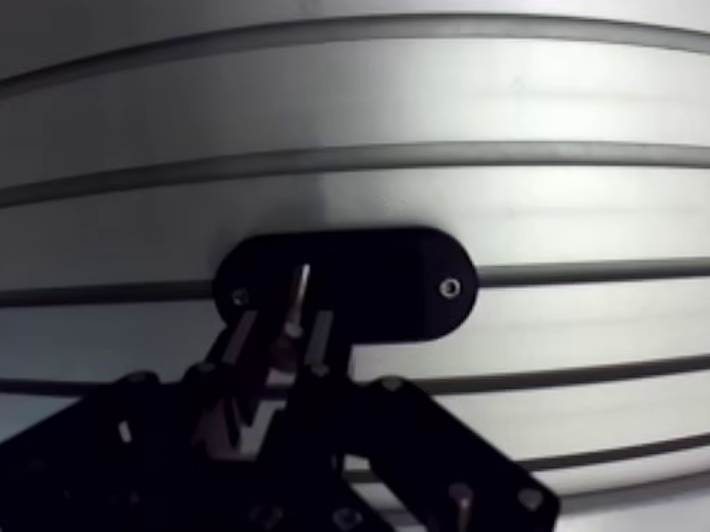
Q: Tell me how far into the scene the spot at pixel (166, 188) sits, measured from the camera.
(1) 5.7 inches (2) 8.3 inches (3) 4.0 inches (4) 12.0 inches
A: (2)
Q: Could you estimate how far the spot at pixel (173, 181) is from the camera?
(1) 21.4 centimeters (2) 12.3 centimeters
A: (1)
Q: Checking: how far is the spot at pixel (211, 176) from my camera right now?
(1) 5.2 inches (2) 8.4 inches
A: (2)
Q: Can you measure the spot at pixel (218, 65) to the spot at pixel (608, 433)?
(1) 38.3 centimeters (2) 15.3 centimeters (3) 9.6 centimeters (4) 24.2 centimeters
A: (4)
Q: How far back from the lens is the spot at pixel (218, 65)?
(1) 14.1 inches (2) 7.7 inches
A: (2)
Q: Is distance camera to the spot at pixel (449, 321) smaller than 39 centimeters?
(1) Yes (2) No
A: (1)
